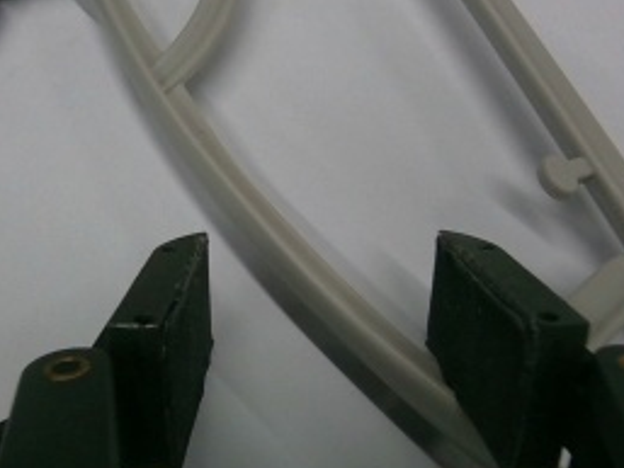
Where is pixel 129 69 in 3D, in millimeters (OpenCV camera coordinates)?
(-47, -42, 133)

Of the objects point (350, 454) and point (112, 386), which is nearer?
point (112, 386)

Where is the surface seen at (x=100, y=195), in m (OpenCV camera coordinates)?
(-0.050, -0.009, 0.121)

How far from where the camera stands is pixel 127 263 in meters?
0.11

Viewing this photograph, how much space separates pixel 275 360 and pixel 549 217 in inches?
2.85

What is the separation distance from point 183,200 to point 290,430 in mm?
57

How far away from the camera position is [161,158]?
0.13 m

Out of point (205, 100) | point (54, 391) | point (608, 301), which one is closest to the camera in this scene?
point (54, 391)

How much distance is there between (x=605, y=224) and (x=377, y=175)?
5.4cm

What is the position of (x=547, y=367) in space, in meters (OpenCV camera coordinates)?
(0.029, 0.017, 0.067)

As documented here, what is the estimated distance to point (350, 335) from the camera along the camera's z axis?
10.4 cm

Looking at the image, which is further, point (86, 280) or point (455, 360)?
point (86, 280)

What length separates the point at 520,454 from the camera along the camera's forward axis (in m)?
0.07

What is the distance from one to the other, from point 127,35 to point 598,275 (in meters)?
0.12

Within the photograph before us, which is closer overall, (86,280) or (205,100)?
(86,280)

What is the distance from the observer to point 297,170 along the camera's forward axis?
0.420ft

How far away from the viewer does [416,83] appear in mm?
142

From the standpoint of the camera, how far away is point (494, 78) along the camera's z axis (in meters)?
0.14

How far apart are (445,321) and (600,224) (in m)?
0.06

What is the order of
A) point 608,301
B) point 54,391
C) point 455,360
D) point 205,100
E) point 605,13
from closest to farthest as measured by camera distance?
point 54,391, point 455,360, point 608,301, point 205,100, point 605,13

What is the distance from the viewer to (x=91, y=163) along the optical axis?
4.91 inches

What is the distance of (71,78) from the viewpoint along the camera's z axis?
136 millimetres
